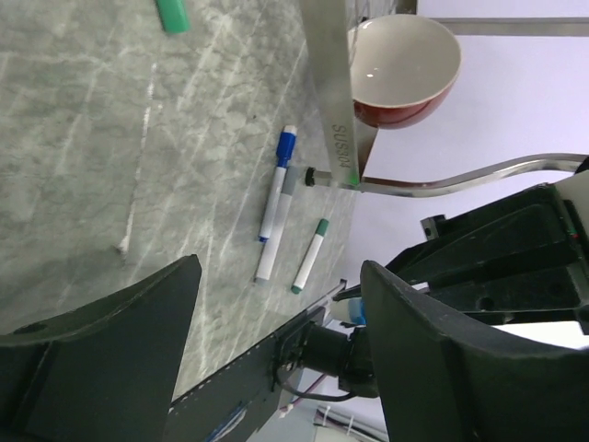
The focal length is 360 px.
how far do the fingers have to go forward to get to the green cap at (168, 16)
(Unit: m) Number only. 0.107
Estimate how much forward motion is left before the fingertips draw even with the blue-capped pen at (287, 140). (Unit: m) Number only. 0.189
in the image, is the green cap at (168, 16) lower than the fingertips no
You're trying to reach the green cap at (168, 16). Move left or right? left
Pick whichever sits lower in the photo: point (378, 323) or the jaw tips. point (378, 323)
